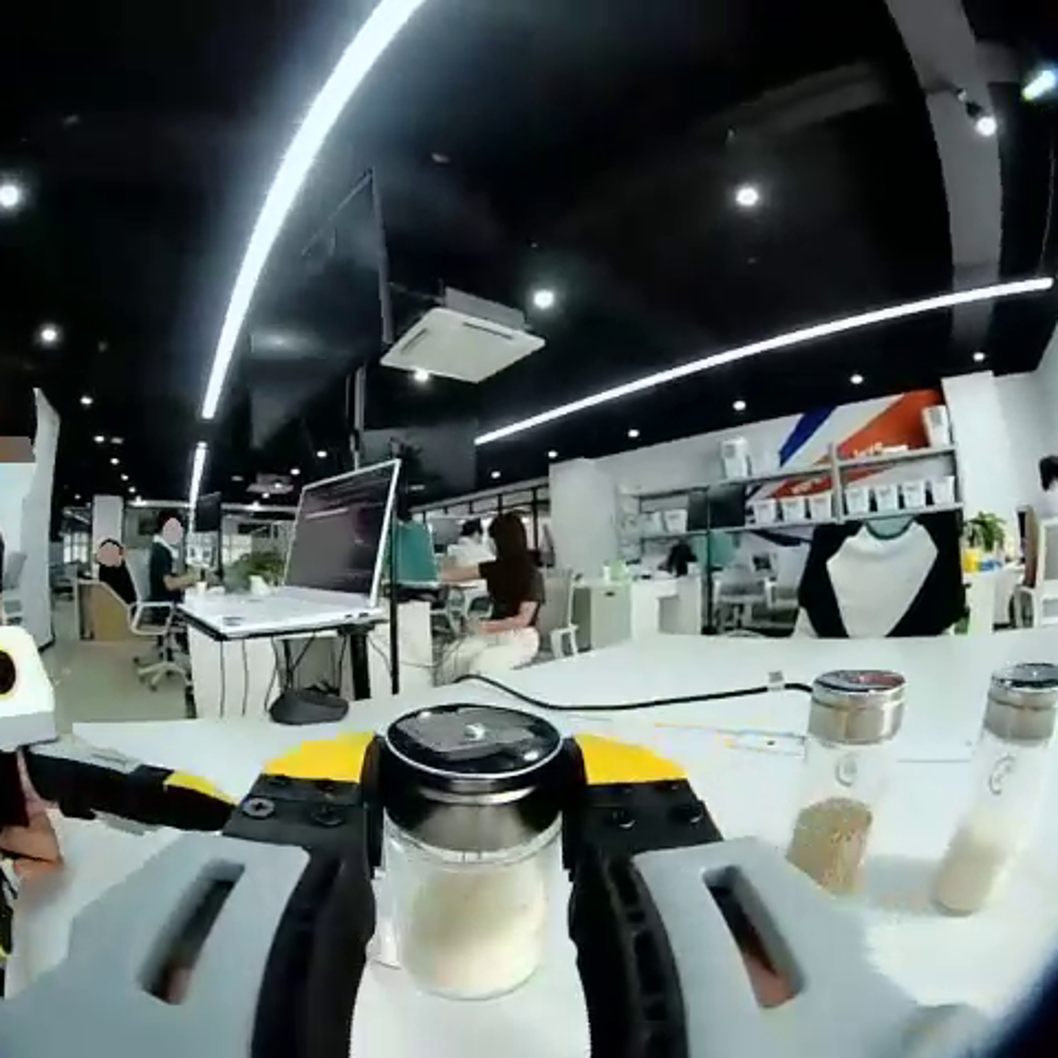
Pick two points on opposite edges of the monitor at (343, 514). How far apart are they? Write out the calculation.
Real size: about 21.5 cm
Edges: (329, 590), (351, 473)
Size in the image = sqrt((351 - 329)^2 + (590 - 473)^2) = 119 px
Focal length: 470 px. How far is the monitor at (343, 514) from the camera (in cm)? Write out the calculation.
Distance from the camera = focal length * real size / size in the image = 470 * 21.5 / 119 = 84.9 cm
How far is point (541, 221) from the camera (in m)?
2.437
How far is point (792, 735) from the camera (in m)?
0.352
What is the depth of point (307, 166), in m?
1.401
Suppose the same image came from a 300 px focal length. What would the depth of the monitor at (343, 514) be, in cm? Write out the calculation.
Distance from the camera = focal length * real size / size in the image = 300 * 21.5 / 119 = 54.2 cm
